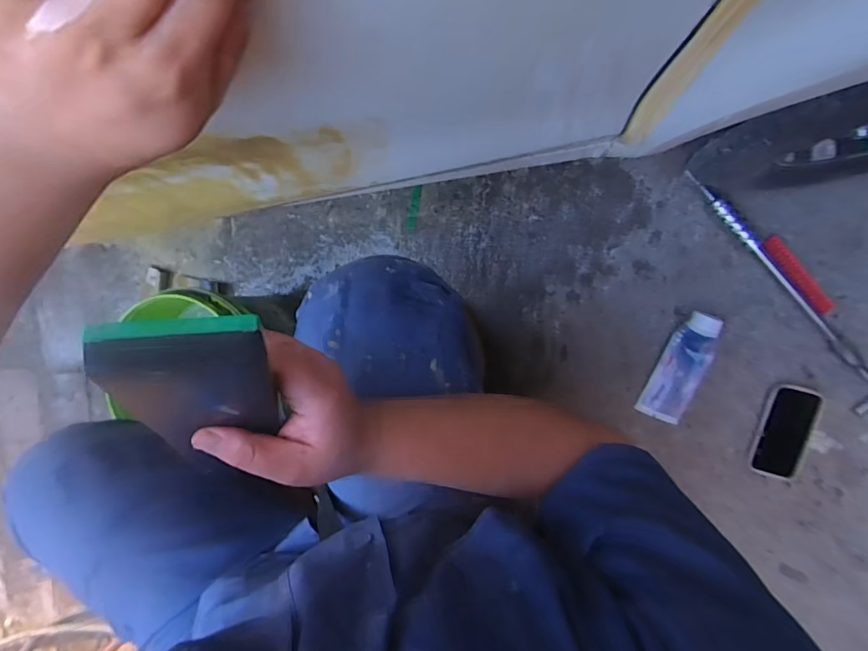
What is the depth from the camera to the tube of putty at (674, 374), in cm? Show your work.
Edge pixels: (710, 314), (654, 418)
Actual size parallel to the image plane ~ 20.2 cm
Apparent size = sqrt((710 - 654)**2 + (418 - 314)**2) = 118 px
Focal length ~ 470 px
Distance = focal length * actual size / apparent size = 470 * 20.2 / 118 = 80.5 cm
